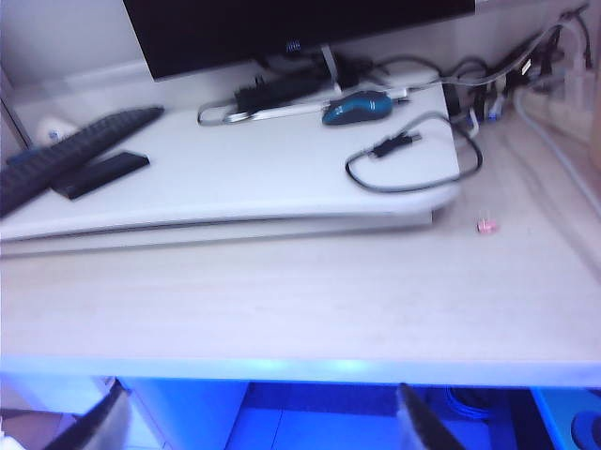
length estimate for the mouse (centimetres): 9.1
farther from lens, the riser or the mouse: mouse
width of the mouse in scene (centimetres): 3.9
